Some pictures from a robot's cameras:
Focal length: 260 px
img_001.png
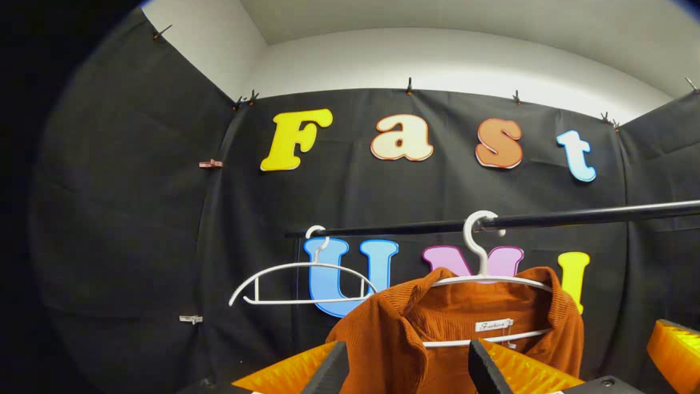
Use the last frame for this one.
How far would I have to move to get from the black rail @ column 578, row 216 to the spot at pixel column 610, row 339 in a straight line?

I'd say 44.1 inches.

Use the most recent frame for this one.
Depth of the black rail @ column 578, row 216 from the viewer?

Roughly 7.5 inches.

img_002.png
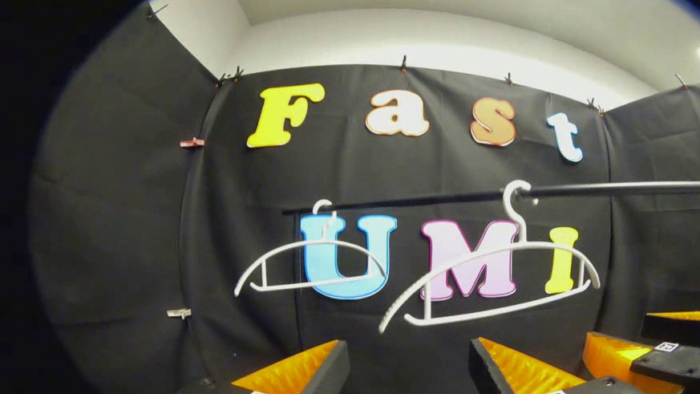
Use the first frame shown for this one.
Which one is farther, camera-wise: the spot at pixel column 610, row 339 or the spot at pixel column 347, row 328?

It would be the spot at pixel column 610, row 339.

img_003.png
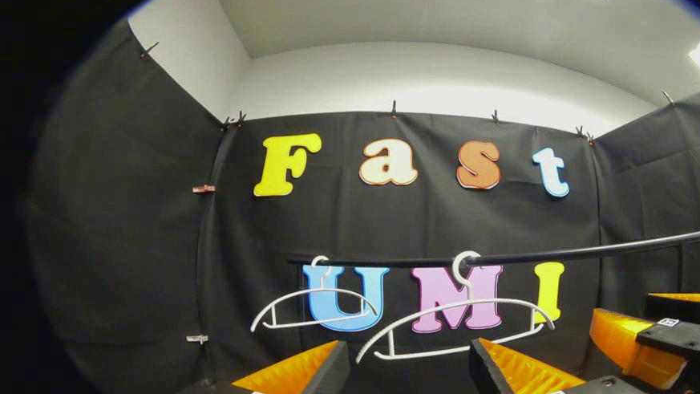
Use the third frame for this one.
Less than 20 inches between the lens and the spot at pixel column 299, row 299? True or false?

False.

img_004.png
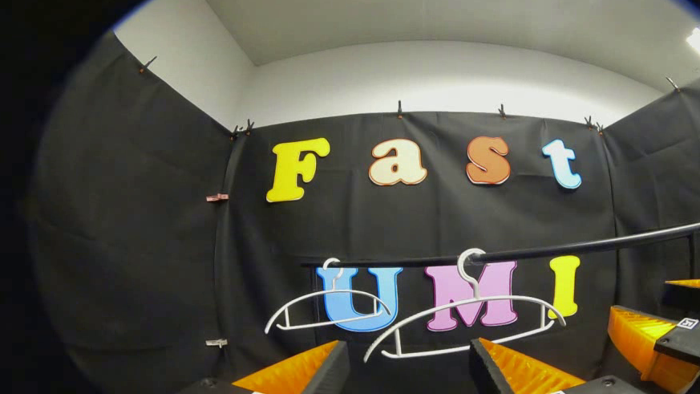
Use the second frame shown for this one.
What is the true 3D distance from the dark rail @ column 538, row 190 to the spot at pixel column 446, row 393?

roughly 35.9 inches

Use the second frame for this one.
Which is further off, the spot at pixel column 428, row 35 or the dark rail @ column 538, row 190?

I think the spot at pixel column 428, row 35.

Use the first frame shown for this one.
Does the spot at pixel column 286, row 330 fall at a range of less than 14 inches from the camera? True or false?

False.

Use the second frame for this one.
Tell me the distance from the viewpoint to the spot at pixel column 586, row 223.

It's about 28.8 inches away.

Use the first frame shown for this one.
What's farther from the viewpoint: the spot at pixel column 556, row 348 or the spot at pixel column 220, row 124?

That's the spot at pixel column 220, row 124.

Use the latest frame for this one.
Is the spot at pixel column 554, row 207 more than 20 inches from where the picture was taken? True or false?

True.

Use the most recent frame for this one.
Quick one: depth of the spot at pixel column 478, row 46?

Maybe 63.8 inches.

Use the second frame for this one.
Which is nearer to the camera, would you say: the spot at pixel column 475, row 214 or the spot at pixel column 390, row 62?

The spot at pixel column 475, row 214.

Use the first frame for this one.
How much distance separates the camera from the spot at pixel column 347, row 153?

I'd say 38.6 inches.

